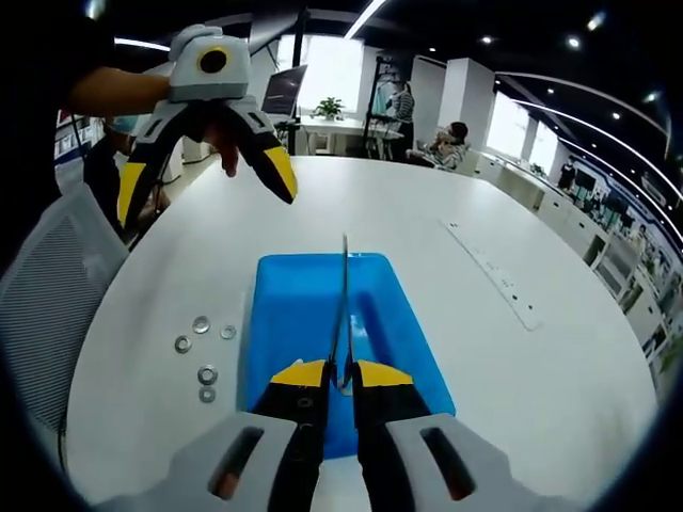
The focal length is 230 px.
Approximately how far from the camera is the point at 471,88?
8.432ft

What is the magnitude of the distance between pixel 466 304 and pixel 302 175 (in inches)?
18.94

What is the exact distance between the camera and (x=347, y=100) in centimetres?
338.4

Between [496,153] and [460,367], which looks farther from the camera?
[496,153]

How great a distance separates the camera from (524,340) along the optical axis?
204 millimetres

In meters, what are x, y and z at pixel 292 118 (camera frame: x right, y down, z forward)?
(-0.190, -0.542, 0.725)

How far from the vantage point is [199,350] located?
165mm

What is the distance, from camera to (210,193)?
0.427 meters

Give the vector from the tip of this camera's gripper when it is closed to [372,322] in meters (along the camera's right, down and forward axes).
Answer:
(0.025, -0.001, 0.088)

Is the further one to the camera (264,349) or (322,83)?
(322,83)

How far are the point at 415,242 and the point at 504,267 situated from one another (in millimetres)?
175

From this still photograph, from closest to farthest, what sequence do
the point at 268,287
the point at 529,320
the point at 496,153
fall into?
the point at 268,287
the point at 529,320
the point at 496,153

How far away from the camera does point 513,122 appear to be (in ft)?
10.640

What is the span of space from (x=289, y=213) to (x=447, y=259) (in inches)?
10.66

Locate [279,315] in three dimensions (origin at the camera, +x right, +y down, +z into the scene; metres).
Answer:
(-0.063, 0.053, 0.211)

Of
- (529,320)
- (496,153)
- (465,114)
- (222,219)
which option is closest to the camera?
(529,320)

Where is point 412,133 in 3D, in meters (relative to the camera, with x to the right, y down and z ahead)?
(0.763, -1.393, 2.115)

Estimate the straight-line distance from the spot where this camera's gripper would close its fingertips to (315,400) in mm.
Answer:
59

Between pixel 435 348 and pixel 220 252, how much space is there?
0.288 m

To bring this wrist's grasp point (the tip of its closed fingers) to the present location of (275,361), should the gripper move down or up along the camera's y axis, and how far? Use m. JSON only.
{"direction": "down", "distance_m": 0.023}

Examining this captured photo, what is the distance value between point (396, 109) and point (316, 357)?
2.289m

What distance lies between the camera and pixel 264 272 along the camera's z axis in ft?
0.629

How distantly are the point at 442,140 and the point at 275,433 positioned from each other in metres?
2.344

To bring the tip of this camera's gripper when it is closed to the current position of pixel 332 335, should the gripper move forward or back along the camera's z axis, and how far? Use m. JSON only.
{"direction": "forward", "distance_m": 0.074}

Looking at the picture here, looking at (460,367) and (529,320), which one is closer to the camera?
(460,367)

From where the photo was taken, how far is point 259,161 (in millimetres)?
156

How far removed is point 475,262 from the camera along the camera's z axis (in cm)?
32.5
